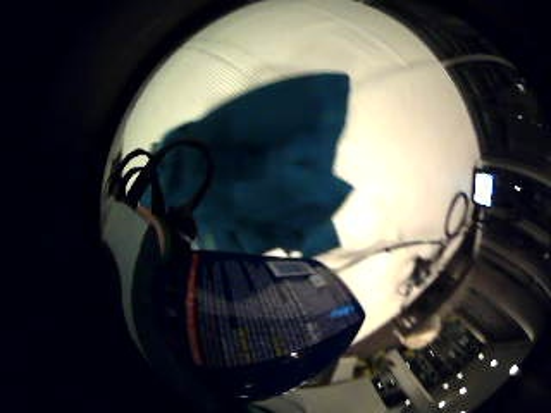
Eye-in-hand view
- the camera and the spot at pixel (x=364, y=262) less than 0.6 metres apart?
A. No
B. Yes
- B
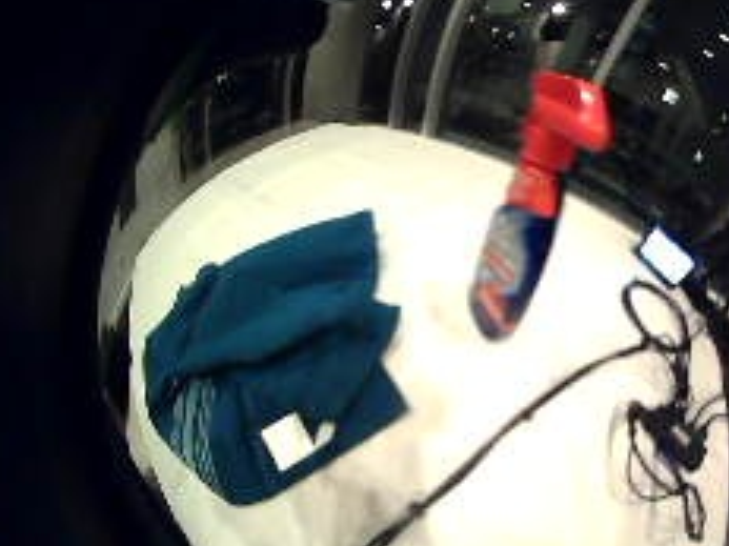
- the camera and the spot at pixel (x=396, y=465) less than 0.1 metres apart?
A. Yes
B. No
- B
